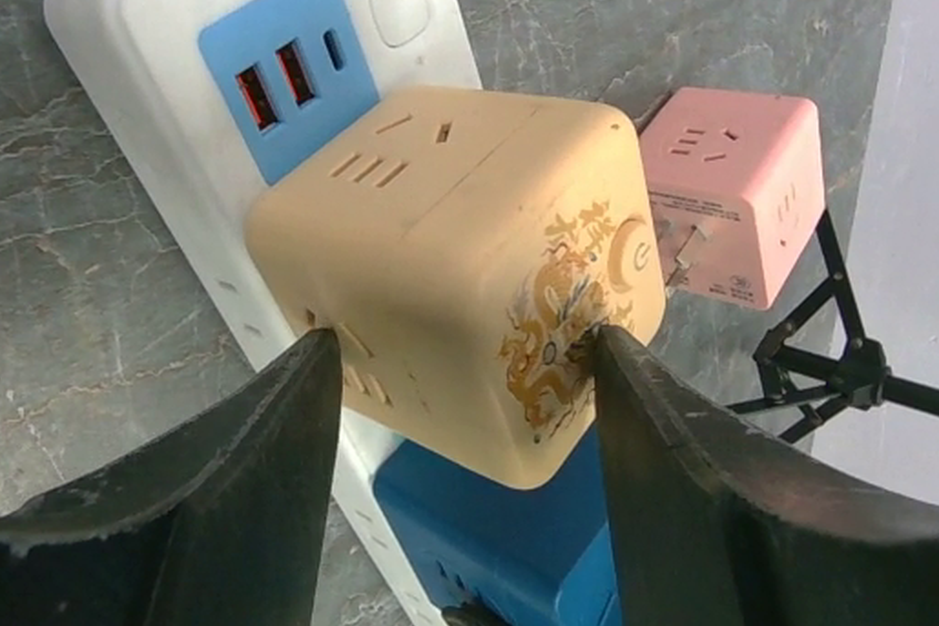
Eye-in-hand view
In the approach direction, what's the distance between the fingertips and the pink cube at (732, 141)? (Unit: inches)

around 5.3 inches

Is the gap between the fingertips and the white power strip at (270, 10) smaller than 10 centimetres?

yep

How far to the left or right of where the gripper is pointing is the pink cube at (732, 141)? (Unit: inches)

right 3.9 inches

